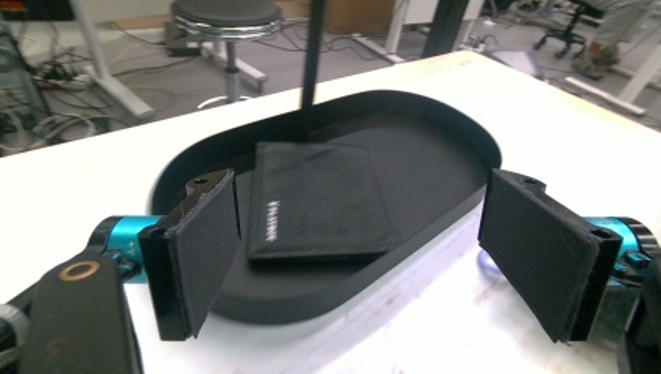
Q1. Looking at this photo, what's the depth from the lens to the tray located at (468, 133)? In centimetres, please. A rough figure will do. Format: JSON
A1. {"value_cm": 33}

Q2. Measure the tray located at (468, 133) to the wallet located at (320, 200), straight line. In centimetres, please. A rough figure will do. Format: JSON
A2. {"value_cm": 18}

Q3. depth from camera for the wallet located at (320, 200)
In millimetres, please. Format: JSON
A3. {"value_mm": 243}

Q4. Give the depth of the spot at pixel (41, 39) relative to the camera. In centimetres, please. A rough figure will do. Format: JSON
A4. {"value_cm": 175}

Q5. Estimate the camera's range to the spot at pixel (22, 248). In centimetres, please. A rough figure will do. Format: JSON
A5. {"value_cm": 20}

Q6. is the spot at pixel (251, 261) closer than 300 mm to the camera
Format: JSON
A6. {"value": true}

